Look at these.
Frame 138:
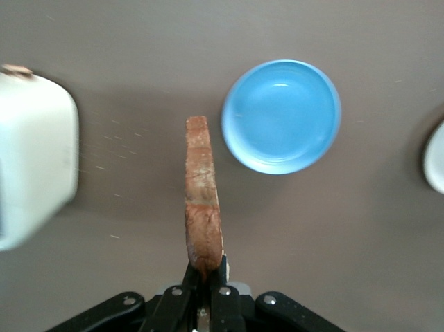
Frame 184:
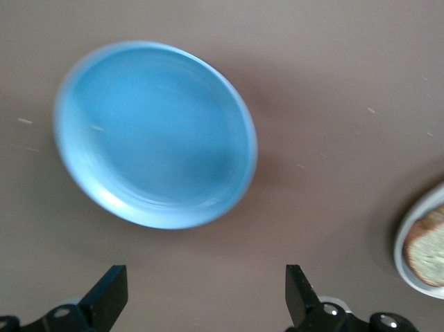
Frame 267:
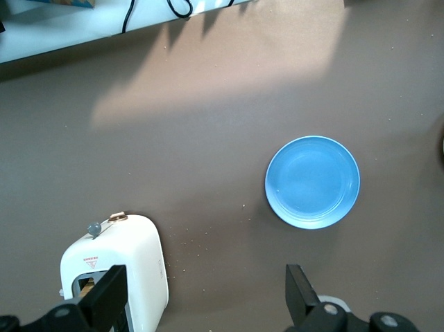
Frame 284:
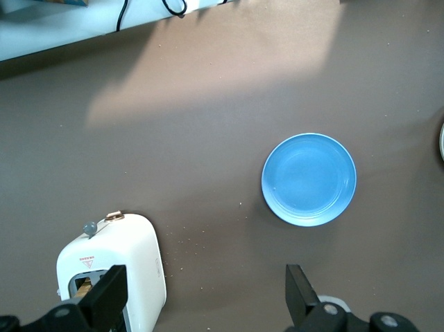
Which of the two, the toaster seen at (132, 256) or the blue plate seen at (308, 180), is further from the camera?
blue plate

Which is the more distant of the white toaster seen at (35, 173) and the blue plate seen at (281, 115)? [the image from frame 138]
blue plate

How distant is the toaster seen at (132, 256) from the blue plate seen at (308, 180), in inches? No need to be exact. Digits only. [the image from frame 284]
15

